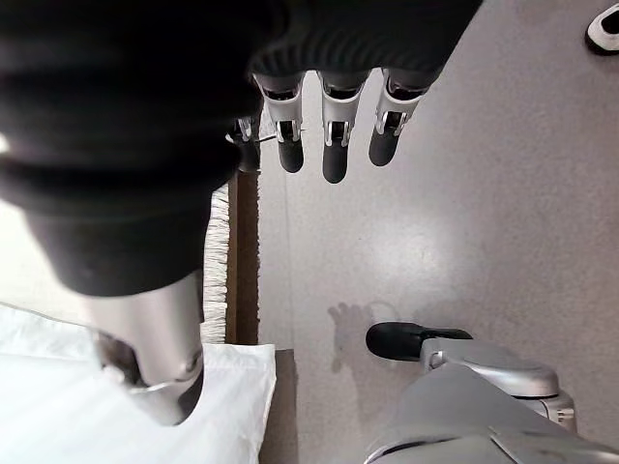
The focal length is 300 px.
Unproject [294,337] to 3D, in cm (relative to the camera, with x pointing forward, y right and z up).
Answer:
(60.4, -0.1, -18.1)

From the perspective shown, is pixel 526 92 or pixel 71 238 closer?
pixel 71 238

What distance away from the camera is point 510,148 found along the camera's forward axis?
58.1 centimetres

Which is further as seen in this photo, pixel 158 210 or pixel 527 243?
pixel 527 243

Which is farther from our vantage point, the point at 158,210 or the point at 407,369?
the point at 407,369

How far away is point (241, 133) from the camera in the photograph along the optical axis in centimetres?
14.9

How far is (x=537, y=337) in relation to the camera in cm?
52.9

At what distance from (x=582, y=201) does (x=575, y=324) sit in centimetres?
21.9

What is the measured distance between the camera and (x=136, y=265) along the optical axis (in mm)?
69

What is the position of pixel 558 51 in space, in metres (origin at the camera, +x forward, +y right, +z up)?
(0.587, 0.514, 0.381)

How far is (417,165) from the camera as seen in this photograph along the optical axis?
610mm

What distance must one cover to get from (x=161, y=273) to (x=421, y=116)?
26.40 inches

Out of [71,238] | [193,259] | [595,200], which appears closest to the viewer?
[71,238]

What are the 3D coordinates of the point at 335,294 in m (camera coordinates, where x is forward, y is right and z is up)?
(0.608, 0.080, -0.095)

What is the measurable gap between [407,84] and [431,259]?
1.746 feet

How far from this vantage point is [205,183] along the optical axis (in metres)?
0.066

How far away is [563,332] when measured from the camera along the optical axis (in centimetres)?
52.4

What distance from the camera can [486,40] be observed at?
613 millimetres

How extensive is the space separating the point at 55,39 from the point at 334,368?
24.22 inches

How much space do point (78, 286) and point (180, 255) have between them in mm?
23

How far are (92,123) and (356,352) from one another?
0.600 m

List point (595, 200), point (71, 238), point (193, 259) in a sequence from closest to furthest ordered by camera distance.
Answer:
point (71, 238)
point (193, 259)
point (595, 200)

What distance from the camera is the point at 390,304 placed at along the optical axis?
0.588 meters
